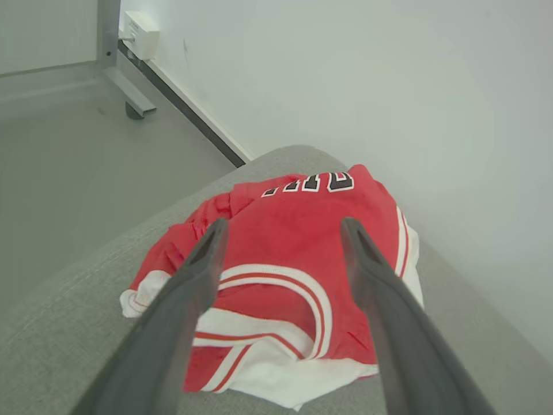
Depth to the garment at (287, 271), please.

Roughly 193 mm.

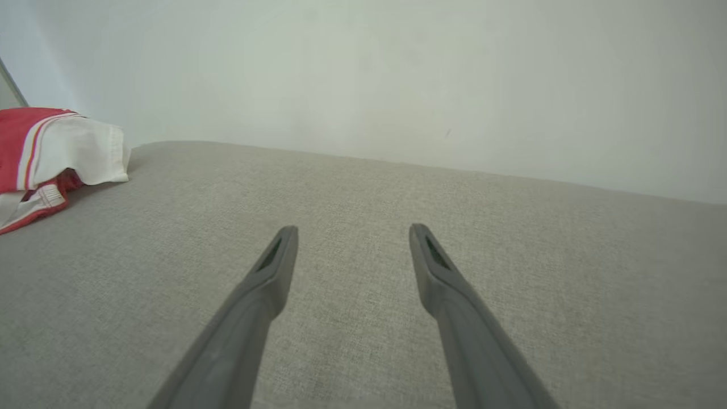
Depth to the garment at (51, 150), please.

Roughly 307 mm.

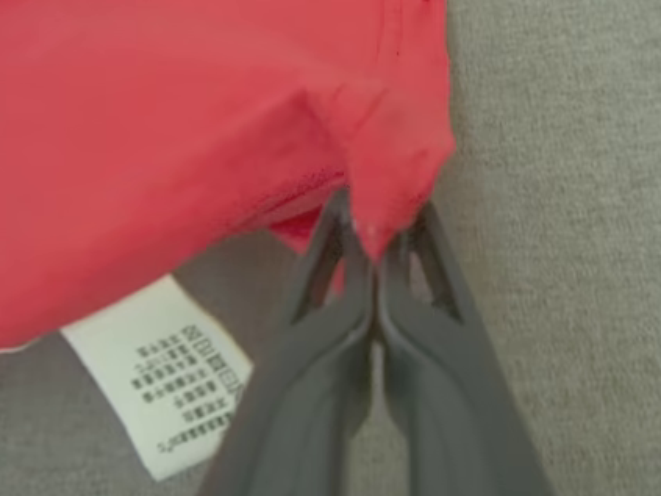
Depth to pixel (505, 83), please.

Roughly 208 mm.

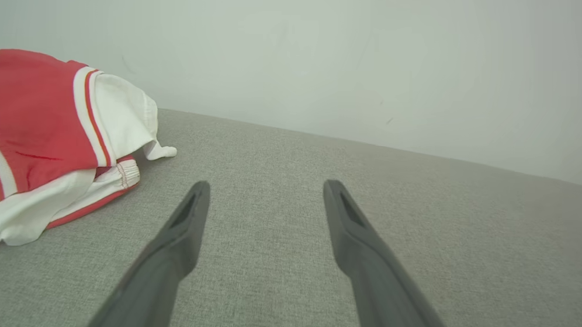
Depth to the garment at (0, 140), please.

Roughly 188 mm.

